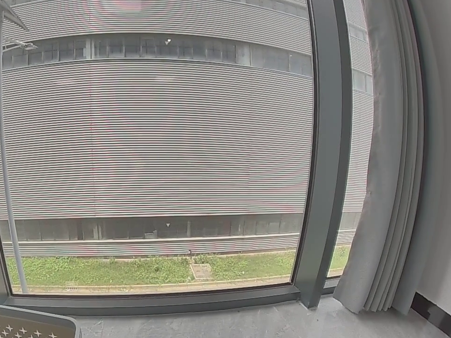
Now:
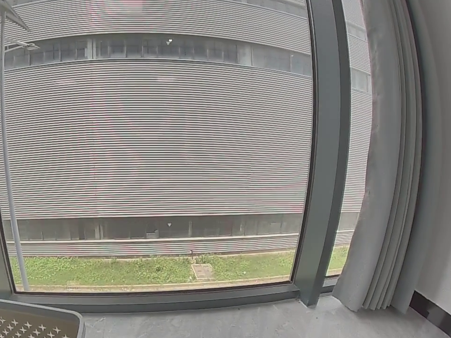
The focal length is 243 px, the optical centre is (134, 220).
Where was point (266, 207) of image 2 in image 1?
[266, 209]
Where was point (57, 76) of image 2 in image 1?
[55, 76]
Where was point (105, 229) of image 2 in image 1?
[103, 229]
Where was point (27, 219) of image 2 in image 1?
[25, 219]
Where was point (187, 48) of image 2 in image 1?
[185, 48]
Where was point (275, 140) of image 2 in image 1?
[275, 141]
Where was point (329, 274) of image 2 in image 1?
[330, 275]
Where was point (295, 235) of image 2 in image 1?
[293, 235]
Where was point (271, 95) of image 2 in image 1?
[271, 95]
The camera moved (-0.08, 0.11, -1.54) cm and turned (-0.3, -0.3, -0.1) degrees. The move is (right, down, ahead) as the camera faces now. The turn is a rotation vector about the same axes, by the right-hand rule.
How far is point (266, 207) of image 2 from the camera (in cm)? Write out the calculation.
In image 1: (266, 209)
Lens distortion: too large to triangulate
Estimated depth ~ 103.7 cm
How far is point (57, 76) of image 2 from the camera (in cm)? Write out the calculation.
In image 1: (55, 76)
Lens distortion: too large to triangulate
Estimated depth ~ 84.5 cm
